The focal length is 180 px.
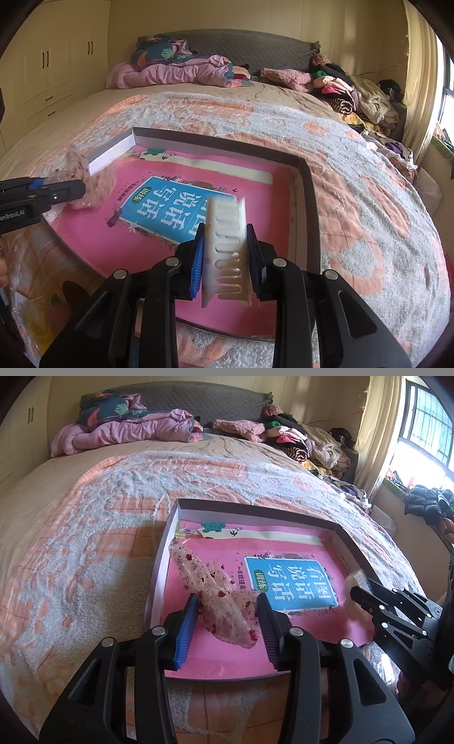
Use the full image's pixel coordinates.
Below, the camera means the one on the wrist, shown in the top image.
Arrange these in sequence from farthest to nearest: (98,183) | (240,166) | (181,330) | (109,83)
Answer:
(109,83) → (240,166) → (98,183) → (181,330)

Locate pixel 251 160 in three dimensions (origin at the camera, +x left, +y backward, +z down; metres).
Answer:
(-0.038, -0.254, -0.038)

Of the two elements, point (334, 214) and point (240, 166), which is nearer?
point (334, 214)

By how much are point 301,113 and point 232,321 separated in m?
0.677

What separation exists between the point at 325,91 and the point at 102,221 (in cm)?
162.8

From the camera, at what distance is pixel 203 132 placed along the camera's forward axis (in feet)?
1.159

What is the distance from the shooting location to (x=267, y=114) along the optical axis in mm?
510

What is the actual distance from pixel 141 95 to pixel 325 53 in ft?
6.846

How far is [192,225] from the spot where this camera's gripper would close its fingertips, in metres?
0.053

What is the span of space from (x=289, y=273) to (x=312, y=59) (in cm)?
203.8

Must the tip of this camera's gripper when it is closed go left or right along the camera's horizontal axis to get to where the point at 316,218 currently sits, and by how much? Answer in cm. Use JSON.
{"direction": "right", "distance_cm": 8.3}

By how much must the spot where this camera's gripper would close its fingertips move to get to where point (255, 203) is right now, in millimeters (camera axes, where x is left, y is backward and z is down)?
(-34, -74, -15)

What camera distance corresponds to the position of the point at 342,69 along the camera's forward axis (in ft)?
3.979

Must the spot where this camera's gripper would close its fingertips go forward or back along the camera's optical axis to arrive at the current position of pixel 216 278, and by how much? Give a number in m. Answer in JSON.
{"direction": "back", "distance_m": 0.040}

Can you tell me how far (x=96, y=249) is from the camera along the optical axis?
13.2 centimetres

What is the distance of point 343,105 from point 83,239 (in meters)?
1.605

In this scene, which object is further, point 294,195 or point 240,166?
point 240,166

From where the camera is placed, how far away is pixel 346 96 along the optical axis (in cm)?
104.8

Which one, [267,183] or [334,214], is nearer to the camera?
[334,214]

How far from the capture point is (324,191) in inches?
9.00

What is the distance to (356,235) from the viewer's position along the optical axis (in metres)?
0.165

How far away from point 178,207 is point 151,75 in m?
1.289

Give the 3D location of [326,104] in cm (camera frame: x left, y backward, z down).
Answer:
(-80.4, -111.0, -65.0)

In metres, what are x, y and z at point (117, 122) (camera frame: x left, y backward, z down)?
(0.313, -0.408, -0.184)

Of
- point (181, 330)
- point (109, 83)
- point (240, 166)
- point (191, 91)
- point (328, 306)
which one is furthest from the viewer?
point (109, 83)

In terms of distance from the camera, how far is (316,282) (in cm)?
6.3

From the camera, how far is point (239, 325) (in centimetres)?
10.0
